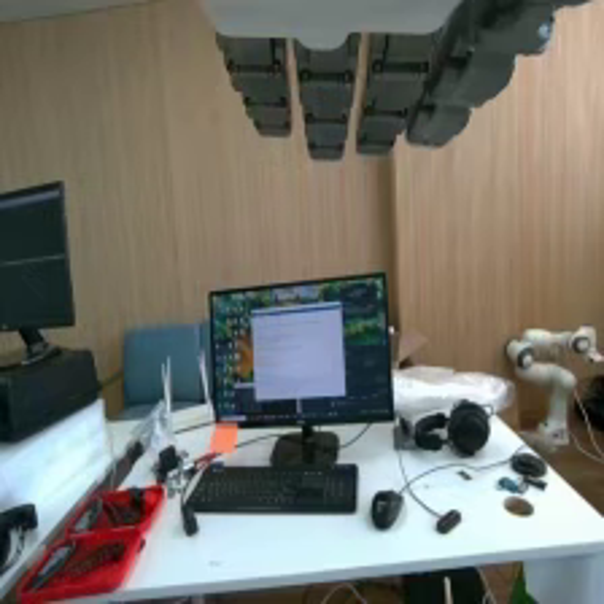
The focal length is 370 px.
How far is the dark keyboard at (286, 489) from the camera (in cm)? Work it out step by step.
Actual size ≈ 42.5 cm
Edges: (195, 489), (354, 489)
Size in pixels = 354 - 195 = 159 px
Distance from the camera = focal length · actual size / size in pixels = 370 · 42.5 / 159 = 98.9 cm
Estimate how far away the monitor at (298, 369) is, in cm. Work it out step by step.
Actual size ≈ 52.3 cm
Edges: (215, 374), (390, 365)
Size in pixels = √((390 - 215)² + (374 - 365)²) = 175 px
Distance from the camera = focal length · actual size / size in pixels = 370 · 52.3 / 175 = 110.6 cm
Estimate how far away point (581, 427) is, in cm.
269.0
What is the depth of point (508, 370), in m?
2.63
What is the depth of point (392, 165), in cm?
261.0
